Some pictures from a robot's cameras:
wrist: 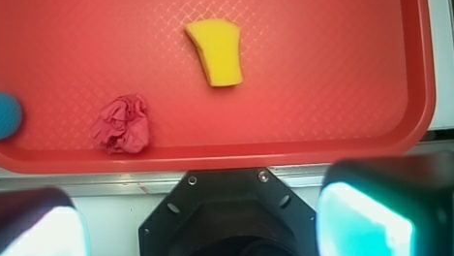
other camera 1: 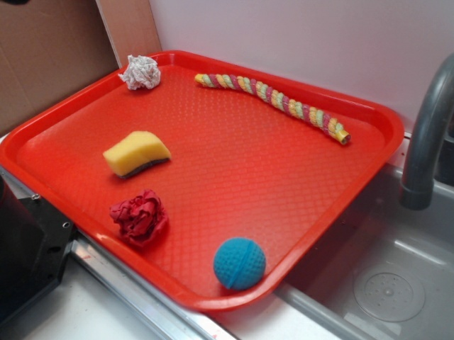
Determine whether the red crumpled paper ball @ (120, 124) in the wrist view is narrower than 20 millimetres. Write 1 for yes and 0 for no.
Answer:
0
